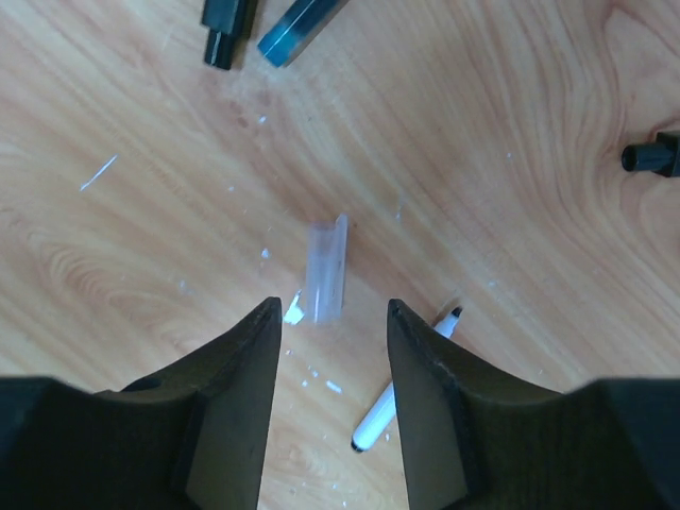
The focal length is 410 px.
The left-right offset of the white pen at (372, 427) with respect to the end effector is 22 mm right.
